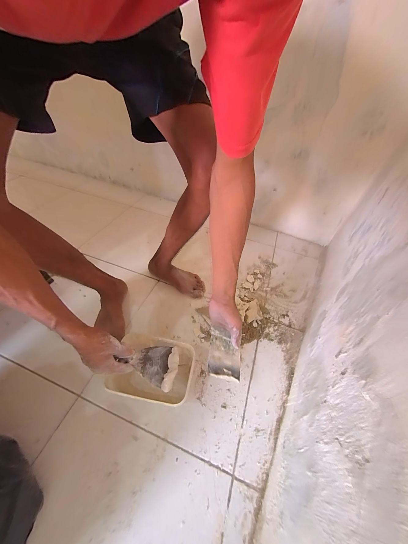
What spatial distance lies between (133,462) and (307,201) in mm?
1074

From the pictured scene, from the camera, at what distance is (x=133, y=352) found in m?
0.430

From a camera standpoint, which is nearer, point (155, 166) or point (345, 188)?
point (345, 188)

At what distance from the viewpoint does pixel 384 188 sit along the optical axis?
58.0 cm

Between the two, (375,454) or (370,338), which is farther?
(370,338)

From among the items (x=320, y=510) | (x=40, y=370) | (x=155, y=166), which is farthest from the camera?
(x=155, y=166)

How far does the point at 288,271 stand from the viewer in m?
0.815

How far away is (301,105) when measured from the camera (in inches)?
26.39

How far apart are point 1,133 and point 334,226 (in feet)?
3.599

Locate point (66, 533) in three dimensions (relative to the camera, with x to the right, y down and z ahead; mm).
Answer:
(-251, 476, 344)

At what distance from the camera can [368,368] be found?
277 millimetres

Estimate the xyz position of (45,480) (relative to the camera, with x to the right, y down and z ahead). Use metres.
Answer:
(-0.316, 0.417, 0.378)

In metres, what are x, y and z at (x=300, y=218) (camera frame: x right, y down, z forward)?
(0.472, -0.263, 0.927)

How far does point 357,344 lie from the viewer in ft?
1.084

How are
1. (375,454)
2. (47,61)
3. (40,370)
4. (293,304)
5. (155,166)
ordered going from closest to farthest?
(375,454) < (47,61) < (40,370) < (293,304) < (155,166)

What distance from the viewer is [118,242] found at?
86.6 cm

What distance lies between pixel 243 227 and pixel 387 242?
12.92 inches

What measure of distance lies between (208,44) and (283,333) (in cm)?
66.4

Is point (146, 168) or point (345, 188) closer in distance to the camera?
point (345, 188)

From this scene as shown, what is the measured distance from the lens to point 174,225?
52.0 centimetres

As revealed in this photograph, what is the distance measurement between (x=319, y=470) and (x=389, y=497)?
0.124m

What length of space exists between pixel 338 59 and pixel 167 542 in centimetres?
125.3

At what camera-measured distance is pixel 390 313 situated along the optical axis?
289 millimetres
